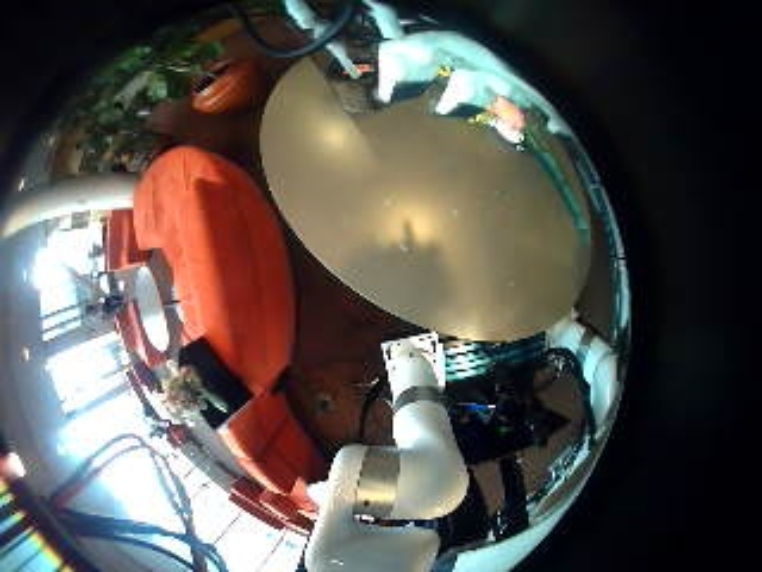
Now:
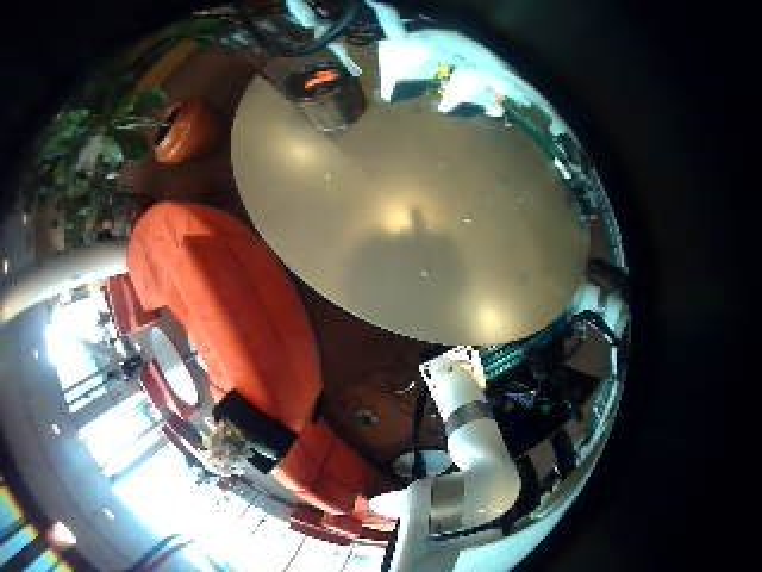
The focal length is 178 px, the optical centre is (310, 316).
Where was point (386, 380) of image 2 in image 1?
[351, 373]
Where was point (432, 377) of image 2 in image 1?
[393, 359]
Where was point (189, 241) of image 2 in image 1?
[200, 184]
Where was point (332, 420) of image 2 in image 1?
[291, 396]
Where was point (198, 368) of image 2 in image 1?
[176, 318]
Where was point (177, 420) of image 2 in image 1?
[143, 367]
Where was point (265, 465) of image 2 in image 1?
[216, 420]
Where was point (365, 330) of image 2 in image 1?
[345, 321]
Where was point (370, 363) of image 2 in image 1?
[341, 350]
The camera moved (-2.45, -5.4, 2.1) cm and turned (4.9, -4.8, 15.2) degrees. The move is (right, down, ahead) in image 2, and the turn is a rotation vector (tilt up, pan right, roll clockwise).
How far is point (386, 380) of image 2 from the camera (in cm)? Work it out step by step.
Match in image 1: (351, 373)
Lens distortion: small
With the camera's turn undone = (351, 373) rotated by (-4.9, 4.8, -15.2) degrees = (385, 376)
Parallax in y = 376 - 380 = -4 px, too small to triangulate
Estimated depth ≈ 111.4 cm
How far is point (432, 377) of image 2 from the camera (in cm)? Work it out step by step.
Match in image 1: (393, 359)
Lens distortion: too large to triangulate
Estimated depth ≈ 33.8 cm
